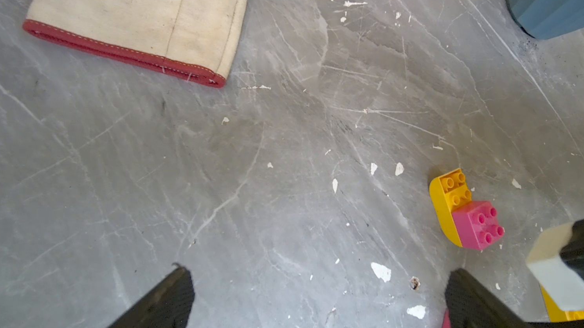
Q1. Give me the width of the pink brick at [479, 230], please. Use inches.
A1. ~1.4 in

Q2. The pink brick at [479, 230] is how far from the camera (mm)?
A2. ~231 mm

